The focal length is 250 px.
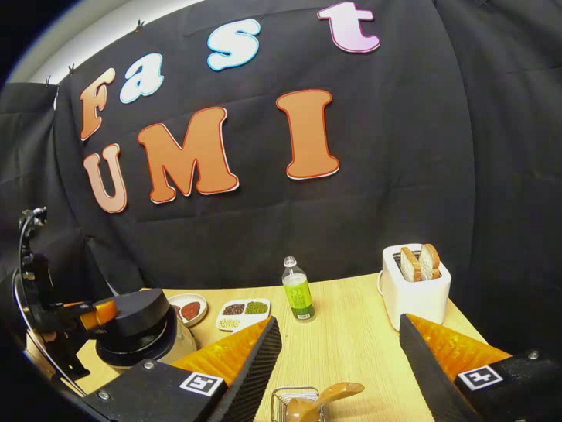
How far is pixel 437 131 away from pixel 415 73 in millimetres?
238

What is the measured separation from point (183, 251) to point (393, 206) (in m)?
0.772

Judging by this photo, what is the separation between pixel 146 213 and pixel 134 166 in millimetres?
209

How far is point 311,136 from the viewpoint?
0.723 meters

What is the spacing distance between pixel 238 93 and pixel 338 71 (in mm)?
329

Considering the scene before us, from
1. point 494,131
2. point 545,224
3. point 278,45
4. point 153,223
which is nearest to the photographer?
point 545,224

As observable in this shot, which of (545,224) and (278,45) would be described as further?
(278,45)

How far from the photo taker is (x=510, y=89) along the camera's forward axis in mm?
398

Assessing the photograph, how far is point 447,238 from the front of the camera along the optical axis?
73.2cm

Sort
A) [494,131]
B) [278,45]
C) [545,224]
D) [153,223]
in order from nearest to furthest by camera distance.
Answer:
1. [545,224]
2. [494,131]
3. [278,45]
4. [153,223]

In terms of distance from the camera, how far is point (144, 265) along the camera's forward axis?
3.117 ft

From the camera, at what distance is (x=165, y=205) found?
84.2 cm

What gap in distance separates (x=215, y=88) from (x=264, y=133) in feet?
0.842

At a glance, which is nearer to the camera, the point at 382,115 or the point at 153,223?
the point at 382,115

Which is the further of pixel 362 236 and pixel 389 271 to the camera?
pixel 362 236

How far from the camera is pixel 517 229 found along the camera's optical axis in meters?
0.482

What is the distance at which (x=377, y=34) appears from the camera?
59.6 centimetres

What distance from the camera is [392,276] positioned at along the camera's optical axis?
1.509 ft

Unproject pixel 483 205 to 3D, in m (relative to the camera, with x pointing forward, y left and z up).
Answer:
(0.636, -0.680, 0.021)

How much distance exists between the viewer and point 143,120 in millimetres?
766

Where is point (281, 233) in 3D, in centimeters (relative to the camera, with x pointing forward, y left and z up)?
(82.3, 0.1, -8.4)

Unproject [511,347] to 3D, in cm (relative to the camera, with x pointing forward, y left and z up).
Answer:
(43.7, -74.7, -55.8)

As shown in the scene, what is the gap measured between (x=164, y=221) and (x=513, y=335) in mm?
1336
